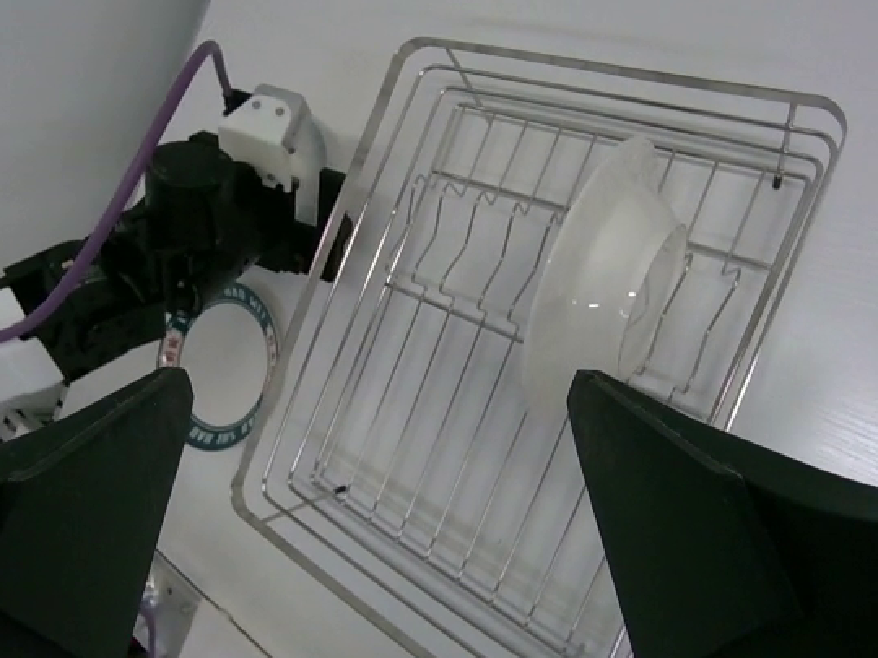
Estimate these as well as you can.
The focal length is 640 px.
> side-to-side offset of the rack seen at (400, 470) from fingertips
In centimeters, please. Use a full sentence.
With respect to the gripper tips, the lateral displacement of the rack seen at (400, 470) is 1.7 centimeters to the right.
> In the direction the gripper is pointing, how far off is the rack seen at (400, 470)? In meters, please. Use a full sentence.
Moving straight along its axis, the tool tip reaches the level of the rack seen at (400, 470) after 0.164 meters.
